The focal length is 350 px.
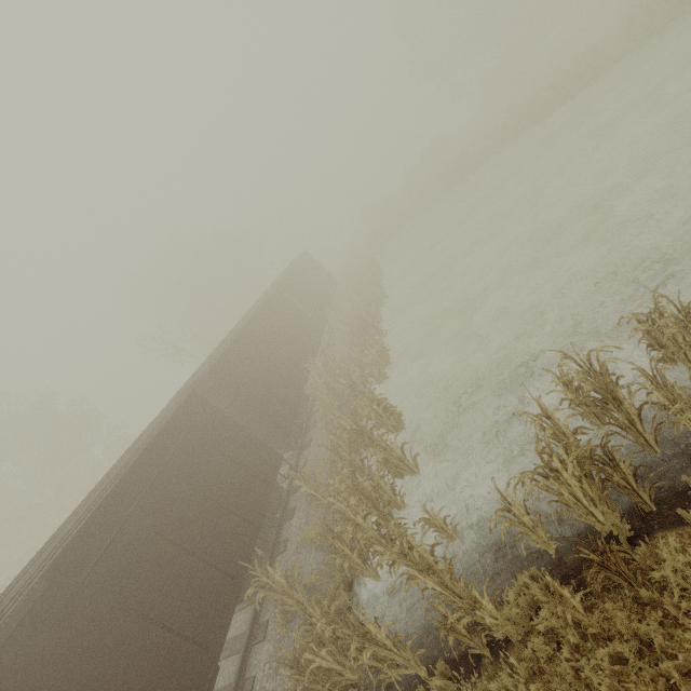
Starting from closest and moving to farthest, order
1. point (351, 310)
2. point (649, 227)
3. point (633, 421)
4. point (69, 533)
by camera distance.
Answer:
point (633, 421), point (69, 533), point (649, 227), point (351, 310)

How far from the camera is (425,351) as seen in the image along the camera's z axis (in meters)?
14.1

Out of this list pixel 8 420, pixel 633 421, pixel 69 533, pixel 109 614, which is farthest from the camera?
pixel 8 420

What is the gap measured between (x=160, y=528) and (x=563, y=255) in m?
13.9

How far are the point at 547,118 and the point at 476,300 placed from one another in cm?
1727

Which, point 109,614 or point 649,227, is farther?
point 649,227

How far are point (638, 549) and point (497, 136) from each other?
91.6 feet

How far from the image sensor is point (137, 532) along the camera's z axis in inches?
283

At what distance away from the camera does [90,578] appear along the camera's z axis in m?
6.22

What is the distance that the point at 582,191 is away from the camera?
1352 cm

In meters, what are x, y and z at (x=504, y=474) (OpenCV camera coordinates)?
(3.36, 2.72, 7.30)

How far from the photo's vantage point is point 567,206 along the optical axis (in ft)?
44.6

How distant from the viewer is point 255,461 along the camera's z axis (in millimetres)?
10586

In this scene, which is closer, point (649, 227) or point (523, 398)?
point (523, 398)

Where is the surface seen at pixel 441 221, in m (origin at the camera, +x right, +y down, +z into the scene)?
(7.04, -9.11, 25.47)

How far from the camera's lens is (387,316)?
20438mm

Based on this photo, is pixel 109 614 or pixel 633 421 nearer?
pixel 633 421

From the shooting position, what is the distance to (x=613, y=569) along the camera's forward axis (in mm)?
4184

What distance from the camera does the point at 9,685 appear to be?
4887mm

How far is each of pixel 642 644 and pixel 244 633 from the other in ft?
27.4

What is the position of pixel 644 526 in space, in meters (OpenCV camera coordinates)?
(4.20, 2.54, 4.86)
